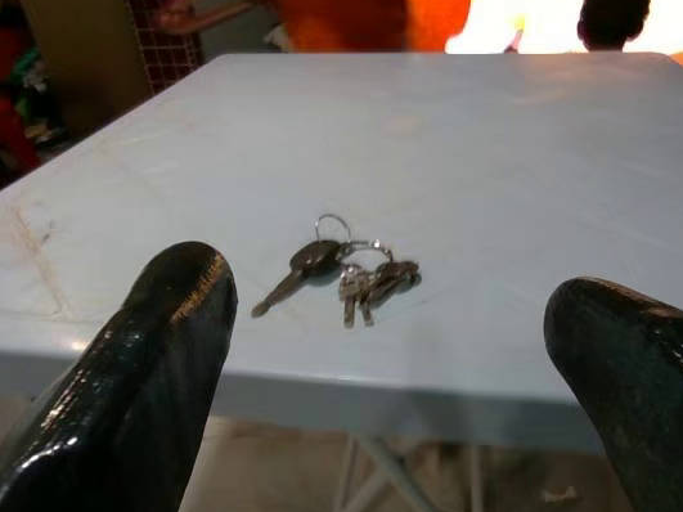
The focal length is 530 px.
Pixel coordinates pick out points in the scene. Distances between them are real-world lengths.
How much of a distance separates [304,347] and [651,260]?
248 millimetres

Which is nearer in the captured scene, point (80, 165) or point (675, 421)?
point (675, 421)

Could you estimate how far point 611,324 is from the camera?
80 millimetres

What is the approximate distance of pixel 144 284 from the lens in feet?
0.276

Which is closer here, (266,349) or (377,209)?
(266,349)

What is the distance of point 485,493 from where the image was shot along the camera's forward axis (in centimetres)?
94.5

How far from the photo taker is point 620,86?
2.570 feet

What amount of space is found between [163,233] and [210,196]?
73 millimetres

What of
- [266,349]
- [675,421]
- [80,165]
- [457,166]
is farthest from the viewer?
[80,165]

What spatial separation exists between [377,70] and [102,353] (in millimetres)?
894

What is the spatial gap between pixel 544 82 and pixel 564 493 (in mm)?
721

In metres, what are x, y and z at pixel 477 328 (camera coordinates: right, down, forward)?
(0.083, 0.044, 0.315)

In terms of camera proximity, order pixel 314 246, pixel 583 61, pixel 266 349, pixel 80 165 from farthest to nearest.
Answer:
pixel 583 61, pixel 80 165, pixel 314 246, pixel 266 349

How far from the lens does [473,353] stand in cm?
29.8

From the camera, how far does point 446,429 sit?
276mm

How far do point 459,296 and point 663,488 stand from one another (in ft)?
0.904

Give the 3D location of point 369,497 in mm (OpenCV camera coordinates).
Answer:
(39, 329, 709)

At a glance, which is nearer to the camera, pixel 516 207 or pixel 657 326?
pixel 657 326

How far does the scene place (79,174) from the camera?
592mm

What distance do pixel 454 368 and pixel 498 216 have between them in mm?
179

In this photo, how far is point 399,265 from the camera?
35.8 cm

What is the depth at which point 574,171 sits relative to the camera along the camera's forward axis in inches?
19.04

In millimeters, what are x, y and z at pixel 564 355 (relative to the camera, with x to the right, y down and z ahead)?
(42, 19, 97)
